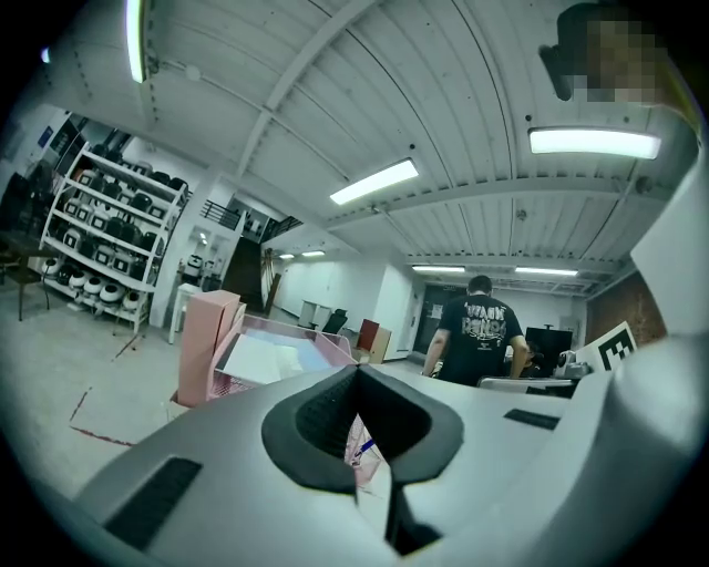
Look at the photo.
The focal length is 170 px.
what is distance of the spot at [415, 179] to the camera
The spot at [415, 179] sits about 1.87 m away.
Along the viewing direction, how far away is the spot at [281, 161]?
I'd estimate 2.03 m.
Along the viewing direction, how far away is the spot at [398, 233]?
Approximately 3.30 m.
